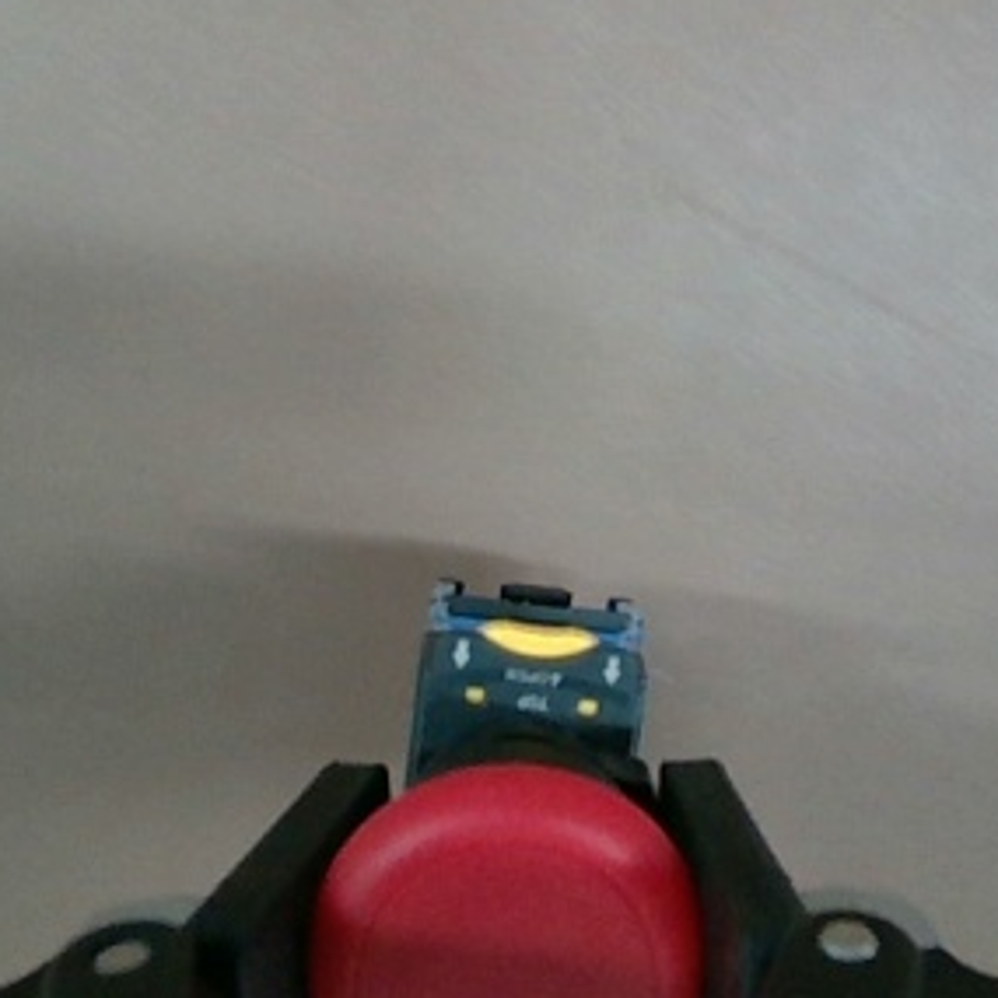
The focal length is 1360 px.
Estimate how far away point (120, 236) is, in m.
0.23
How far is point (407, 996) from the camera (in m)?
0.12
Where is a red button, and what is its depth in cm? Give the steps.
Position in the image: (509, 915)
Edge pixels: (313, 954), (698, 954)
Size in the image = 698 - 313 = 385 px
True size ≈ 3.6 cm
Distance = focal length × true size / size in the image = 1360 × 3.6 / 385 = 12.7 cm
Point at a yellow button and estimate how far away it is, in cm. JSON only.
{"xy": [523, 639], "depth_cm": 16.4}
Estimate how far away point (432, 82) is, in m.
0.23
